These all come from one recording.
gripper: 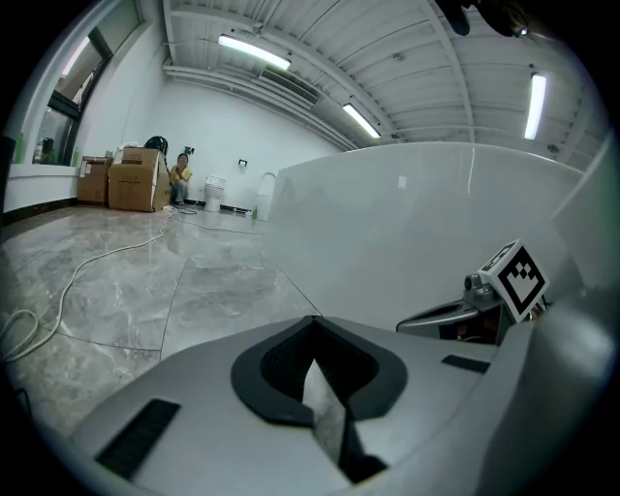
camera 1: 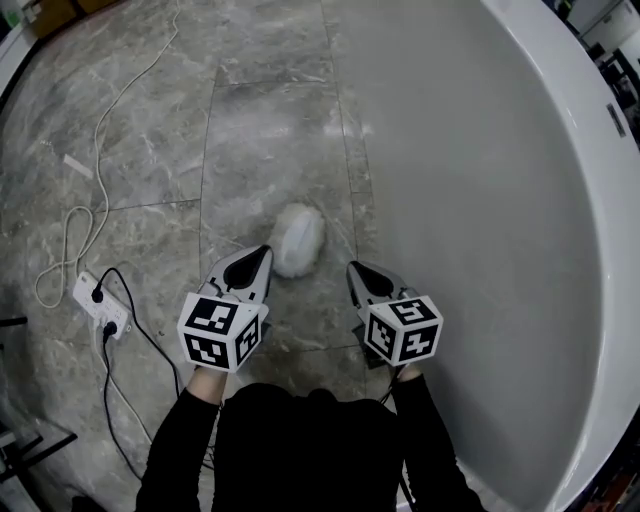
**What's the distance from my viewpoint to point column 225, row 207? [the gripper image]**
roughly 269.7 cm

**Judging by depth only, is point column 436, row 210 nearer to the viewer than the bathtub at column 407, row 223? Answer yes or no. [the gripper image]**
yes

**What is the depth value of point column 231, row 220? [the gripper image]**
roughly 173.7 cm

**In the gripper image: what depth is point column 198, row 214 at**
roughly 157.5 cm

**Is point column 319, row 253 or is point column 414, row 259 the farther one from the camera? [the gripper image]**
point column 319, row 253

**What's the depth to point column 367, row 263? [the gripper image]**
roughly 36.8 cm

